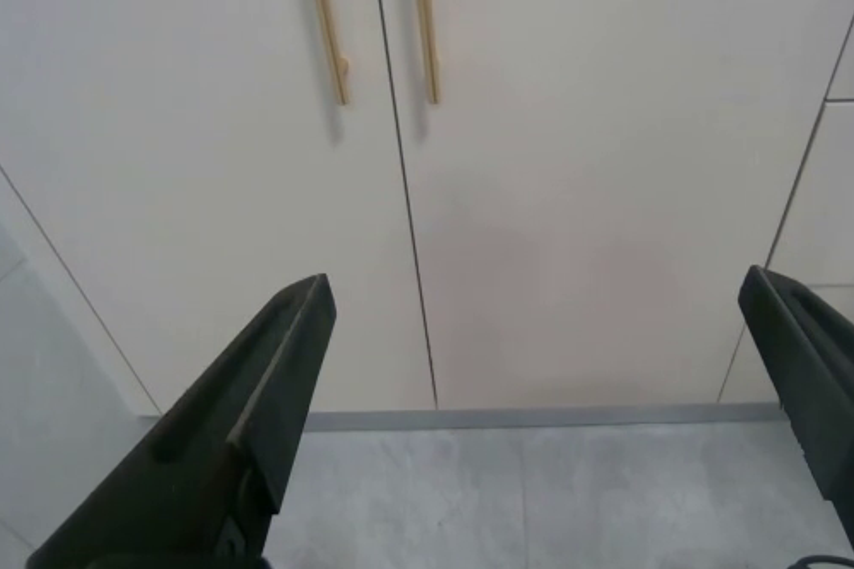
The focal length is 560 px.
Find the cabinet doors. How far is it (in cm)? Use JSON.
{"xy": [603, 204], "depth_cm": 56.9}
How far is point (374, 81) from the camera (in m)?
0.484
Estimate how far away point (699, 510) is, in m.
0.759
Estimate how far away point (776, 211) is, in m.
0.580
